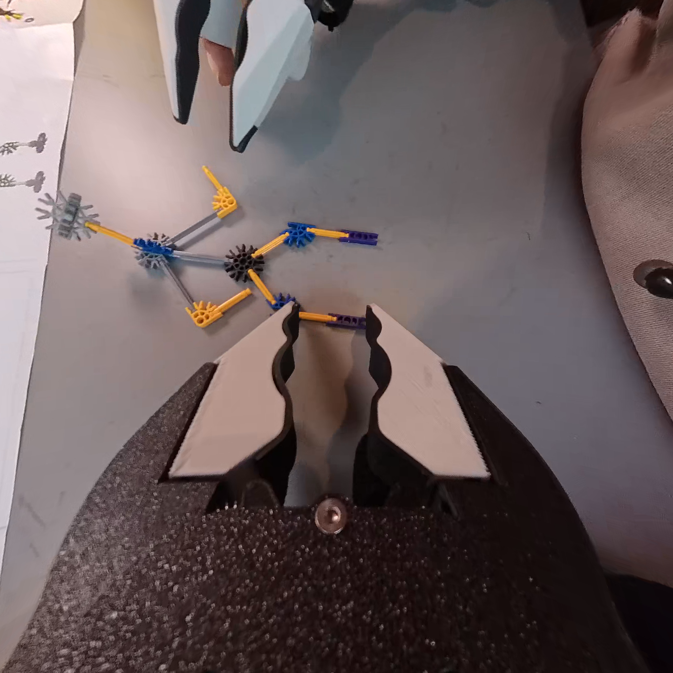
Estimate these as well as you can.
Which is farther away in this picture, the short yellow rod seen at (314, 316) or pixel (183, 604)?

short yellow rod seen at (314, 316)

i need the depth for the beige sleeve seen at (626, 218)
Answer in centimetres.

15.3

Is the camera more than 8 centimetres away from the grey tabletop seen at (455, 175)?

yes

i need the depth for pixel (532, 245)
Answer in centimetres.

17.1

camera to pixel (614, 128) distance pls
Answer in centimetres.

15.9

